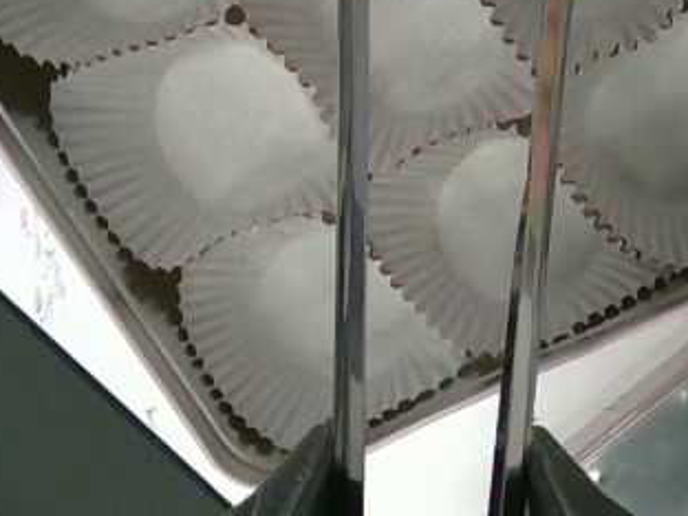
larger camera distance the spot at (342, 459) or the spot at (84, 168) = The spot at (84, 168)
depth diff the spot at (43, 349) - the spot at (567, 190) = 4 inches
less depth (the spot at (539, 492) vs the spot at (325, 45)) = The spot at (539, 492)
measured depth of the spot at (435, 336) = 9 inches
